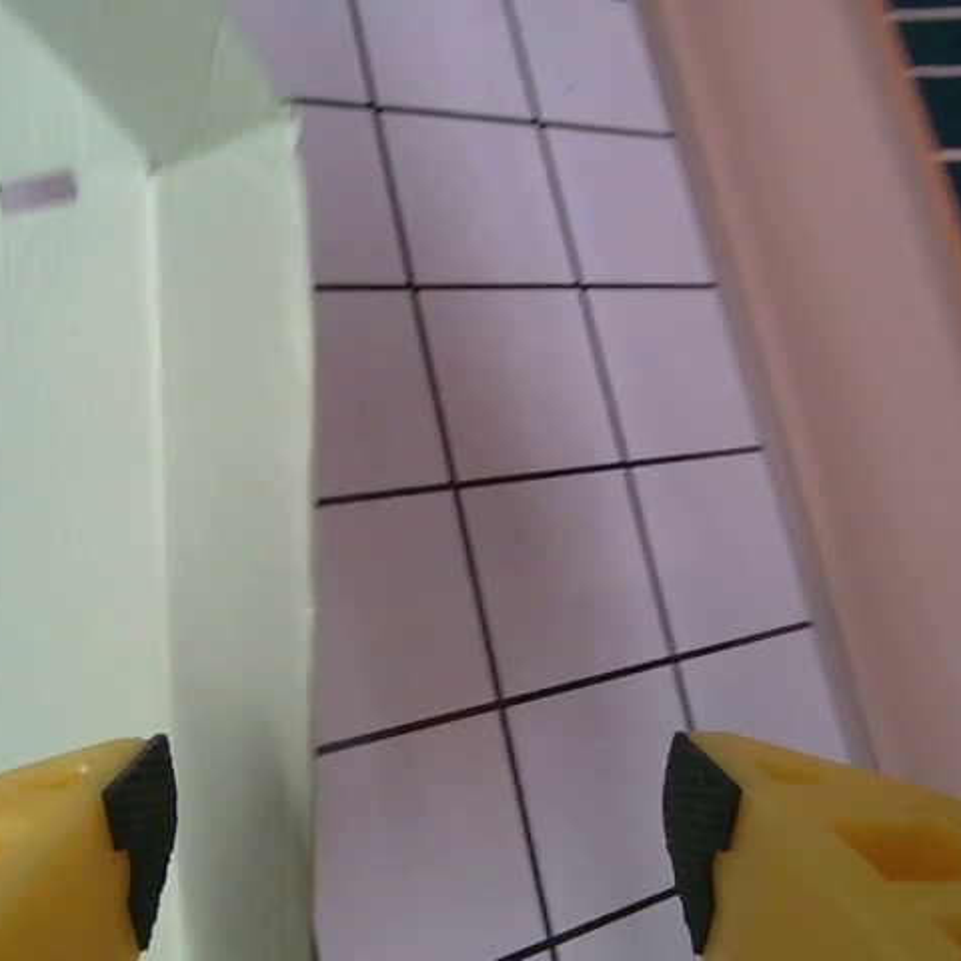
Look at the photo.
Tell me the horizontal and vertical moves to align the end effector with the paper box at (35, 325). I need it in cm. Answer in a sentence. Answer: Adjust 6.9 cm left and 3.5 cm up.
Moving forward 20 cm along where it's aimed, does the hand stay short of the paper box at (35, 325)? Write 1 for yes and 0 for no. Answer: 0
